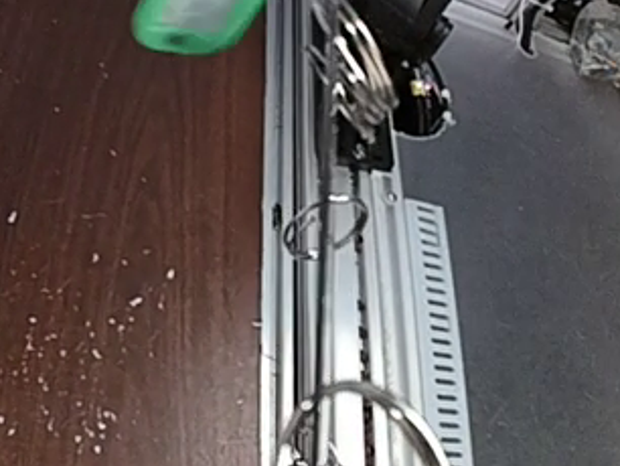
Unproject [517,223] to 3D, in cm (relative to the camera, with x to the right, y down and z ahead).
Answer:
(19.5, -0.7, 62.2)

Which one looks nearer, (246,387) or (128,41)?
(246,387)

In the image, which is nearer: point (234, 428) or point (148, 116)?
point (234, 428)

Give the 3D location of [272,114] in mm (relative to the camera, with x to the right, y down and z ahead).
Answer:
(-32, -101, 574)

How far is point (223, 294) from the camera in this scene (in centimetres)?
47.3

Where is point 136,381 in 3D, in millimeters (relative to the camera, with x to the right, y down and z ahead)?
(-109, 95, 416)

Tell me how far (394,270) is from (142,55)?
0.275 m

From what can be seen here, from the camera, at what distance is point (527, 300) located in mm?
578

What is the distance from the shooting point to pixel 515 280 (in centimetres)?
58.5

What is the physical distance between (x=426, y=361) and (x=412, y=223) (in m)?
0.123

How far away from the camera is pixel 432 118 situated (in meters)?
0.645

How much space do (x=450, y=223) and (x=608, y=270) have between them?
192mm

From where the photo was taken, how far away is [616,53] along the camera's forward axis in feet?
2.708

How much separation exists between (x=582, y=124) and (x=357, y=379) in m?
0.462

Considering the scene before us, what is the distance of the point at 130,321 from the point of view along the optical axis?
0.436m

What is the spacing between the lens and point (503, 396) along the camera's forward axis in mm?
518

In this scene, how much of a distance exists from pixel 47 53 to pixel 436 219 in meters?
0.357

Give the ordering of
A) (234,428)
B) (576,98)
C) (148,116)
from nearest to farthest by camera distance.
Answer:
(234,428) → (148,116) → (576,98)

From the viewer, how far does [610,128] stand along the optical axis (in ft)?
2.548

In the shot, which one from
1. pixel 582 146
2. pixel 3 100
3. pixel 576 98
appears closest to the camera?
pixel 3 100

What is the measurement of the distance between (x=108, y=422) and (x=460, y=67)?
51.9 cm

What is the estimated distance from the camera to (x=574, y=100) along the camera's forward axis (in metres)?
0.773

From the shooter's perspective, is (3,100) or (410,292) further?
(410,292)
